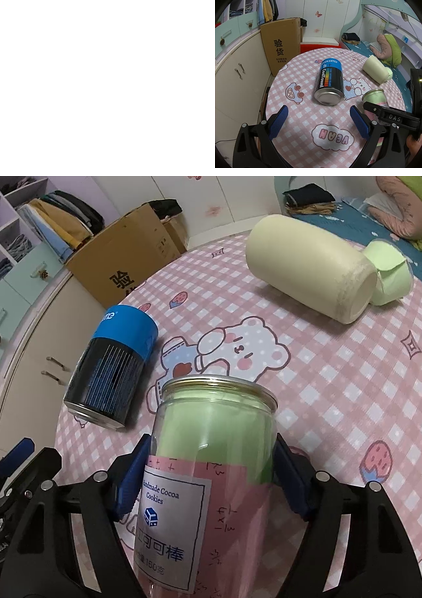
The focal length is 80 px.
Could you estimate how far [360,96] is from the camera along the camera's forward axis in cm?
21.9

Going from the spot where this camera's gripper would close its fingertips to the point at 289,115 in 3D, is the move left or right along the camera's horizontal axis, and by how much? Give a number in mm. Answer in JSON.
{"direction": "left", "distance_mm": 67}

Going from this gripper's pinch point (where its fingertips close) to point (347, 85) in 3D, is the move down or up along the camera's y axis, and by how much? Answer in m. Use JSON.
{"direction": "up", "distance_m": 0.029}

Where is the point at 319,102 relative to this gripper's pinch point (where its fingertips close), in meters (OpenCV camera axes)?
(0.003, 0.012, 0.066)

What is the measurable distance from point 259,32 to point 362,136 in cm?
112.4

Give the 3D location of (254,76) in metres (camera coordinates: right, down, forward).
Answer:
(-0.700, -0.086, 0.675)

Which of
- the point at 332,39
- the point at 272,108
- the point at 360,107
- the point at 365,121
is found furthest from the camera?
the point at 332,39

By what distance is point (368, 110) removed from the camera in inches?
5.50

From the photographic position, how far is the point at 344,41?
1.329m

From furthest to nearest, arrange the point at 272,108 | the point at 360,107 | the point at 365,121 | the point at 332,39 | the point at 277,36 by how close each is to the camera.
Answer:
1. the point at 332,39
2. the point at 277,36
3. the point at 360,107
4. the point at 272,108
5. the point at 365,121

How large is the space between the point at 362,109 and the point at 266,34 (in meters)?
1.059

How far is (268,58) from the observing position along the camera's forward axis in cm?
90.9

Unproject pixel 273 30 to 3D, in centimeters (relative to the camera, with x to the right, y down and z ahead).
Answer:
(-49.0, -58.8, 62.1)

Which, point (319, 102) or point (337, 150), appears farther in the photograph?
point (319, 102)

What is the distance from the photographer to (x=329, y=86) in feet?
0.492

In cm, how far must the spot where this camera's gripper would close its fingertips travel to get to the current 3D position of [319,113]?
5.9

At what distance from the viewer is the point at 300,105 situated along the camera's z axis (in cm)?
18.7

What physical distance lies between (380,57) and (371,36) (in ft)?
2.486

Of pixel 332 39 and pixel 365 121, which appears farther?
pixel 332 39

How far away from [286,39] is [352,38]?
3.761 ft

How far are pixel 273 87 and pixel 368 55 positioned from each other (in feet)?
4.522

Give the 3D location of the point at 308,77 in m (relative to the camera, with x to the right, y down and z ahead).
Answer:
(-0.030, -0.022, 0.251)

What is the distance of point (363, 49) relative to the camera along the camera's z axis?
1199 millimetres

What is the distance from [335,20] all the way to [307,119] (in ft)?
5.504

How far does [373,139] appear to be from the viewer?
4.2cm

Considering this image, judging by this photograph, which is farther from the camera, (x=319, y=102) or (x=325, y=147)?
(x=319, y=102)

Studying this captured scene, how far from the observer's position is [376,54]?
3.720ft
